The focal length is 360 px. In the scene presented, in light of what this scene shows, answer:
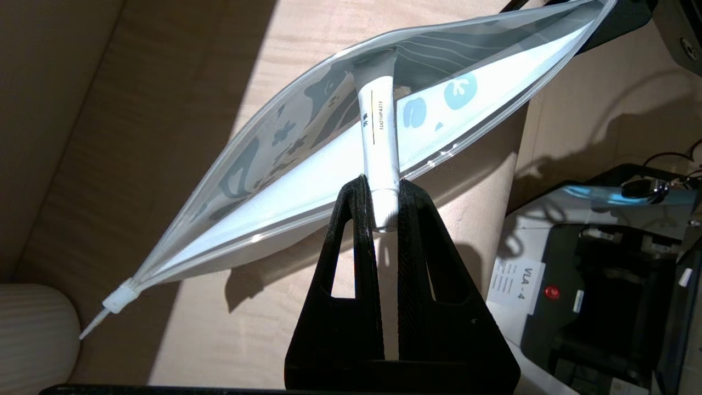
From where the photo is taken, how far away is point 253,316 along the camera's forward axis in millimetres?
254

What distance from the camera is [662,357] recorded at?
0.40 meters

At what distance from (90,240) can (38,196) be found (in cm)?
6.3

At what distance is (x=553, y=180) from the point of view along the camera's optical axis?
3.119ft

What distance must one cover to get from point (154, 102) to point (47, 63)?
80 millimetres

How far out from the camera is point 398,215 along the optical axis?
0.368ft

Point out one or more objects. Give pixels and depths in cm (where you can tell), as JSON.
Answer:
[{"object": "toothpaste tube", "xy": [378, 137], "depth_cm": 12.2}, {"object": "printed bag", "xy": [284, 181]}]

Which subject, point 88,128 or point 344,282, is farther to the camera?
point 88,128

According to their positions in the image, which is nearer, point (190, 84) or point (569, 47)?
point (569, 47)

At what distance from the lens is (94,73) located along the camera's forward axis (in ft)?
1.04

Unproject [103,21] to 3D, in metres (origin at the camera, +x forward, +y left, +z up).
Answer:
(0.315, 0.217, 0.162)

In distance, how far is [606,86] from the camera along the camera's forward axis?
0.97 m

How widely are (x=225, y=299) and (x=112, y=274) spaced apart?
0.327 feet

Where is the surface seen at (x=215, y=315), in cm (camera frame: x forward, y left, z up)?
(26.0, 9.7, -8.2)

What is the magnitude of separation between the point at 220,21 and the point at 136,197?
0.17 metres

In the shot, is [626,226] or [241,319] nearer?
[241,319]

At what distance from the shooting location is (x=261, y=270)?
0.850 ft

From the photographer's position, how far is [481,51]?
13.2cm
